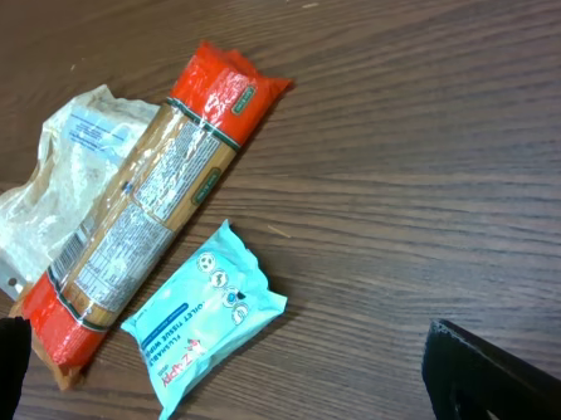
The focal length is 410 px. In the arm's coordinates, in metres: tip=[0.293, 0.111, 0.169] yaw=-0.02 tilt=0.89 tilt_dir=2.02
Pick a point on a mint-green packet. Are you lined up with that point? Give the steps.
Mint-green packet: pixel (211, 306)
Where the gripper would land if lowered straight down: (371, 337)
Offset right in the image ~ -0.097 m
Offset up in the image ~ 0.020 m
Image right, in the arm's axes = (cos(yaw), sin(yaw)) = (cos(-0.02), sin(-0.02)) = (1.000, -0.020)
Image up, in the arm's axes = (-sin(yaw), cos(yaw)) = (0.020, 1.000)
Move = offset right * image right + offset up * image up = -0.097 * (1.000, -0.020) + 0.020 * (0.020, 1.000) = (-0.097, 0.022) m
Goal = tip + move = (0.293, 0.111) + (-0.097, 0.022) = (0.196, 0.133) m
Length of the move = sqrt((-0.097)**2 + 0.022**2) = 0.099 m
Lined up (within 0.02 m)? 0.099 >= 0.02, so no
